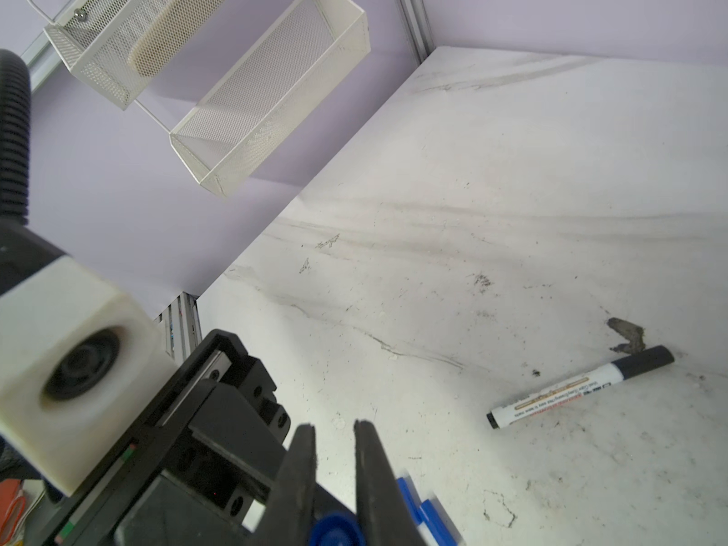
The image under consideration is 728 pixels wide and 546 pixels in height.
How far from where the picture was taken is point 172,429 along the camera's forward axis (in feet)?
0.36

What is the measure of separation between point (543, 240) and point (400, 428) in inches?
9.32

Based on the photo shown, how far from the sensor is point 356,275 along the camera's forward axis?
445 millimetres

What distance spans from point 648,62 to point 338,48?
1.211 feet

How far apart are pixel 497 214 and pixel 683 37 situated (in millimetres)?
242

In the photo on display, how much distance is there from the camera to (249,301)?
53.6 cm

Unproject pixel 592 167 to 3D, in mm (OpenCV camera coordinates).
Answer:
(244, -108, 356)

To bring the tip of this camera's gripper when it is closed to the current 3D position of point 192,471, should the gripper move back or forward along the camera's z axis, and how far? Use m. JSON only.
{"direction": "forward", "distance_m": 0.019}

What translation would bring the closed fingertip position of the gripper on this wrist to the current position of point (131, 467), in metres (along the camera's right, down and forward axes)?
(-0.072, 0.017, 0.008)

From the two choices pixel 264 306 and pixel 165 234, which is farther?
pixel 165 234

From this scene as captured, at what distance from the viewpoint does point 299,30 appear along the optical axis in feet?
1.60

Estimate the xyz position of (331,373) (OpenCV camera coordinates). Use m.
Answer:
(-0.044, 0.119, 0.390)

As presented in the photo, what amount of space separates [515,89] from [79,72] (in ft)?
1.81

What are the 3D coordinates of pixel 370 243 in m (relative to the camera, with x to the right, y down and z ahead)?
(0.007, -0.043, 0.462)

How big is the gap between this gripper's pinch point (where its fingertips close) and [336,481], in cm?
27.9

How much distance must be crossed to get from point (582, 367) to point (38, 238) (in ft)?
1.14

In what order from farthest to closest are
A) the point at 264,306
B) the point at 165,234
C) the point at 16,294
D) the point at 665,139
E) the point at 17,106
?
the point at 165,234 → the point at 264,306 → the point at 665,139 → the point at 17,106 → the point at 16,294

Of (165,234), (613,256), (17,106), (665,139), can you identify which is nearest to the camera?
(17,106)

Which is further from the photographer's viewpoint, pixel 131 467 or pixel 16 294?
pixel 131 467

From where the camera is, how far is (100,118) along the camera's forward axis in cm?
42.9

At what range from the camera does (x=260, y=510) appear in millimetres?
302

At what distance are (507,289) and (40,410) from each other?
0.35 metres

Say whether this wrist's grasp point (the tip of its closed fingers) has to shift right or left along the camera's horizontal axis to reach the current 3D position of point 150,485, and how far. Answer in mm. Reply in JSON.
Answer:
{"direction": "left", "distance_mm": 61}

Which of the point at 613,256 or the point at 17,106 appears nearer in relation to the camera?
the point at 17,106

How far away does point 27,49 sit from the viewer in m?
0.35

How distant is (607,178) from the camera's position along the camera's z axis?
0.34 m

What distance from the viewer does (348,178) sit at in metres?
0.56
